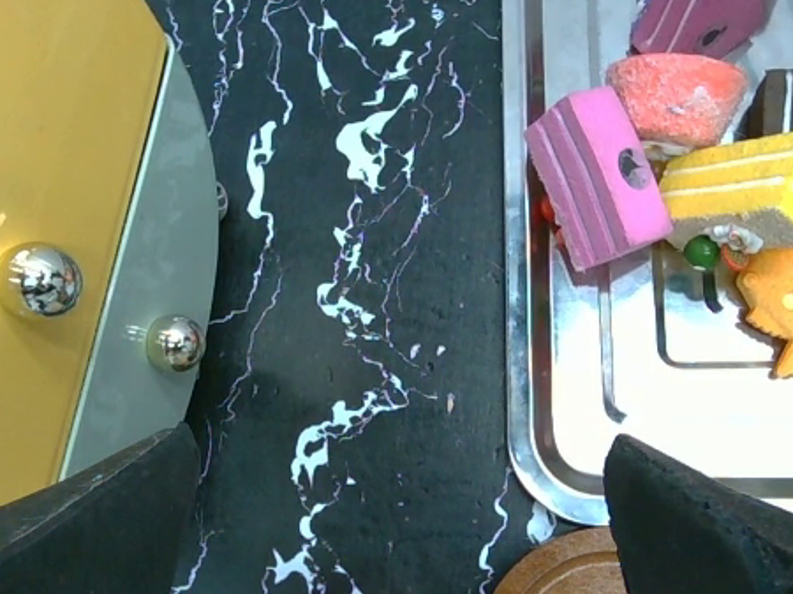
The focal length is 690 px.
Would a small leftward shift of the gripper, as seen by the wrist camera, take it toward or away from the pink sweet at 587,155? away from
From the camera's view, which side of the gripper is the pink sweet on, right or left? right
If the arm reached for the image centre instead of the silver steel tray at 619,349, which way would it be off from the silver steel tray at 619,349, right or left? left
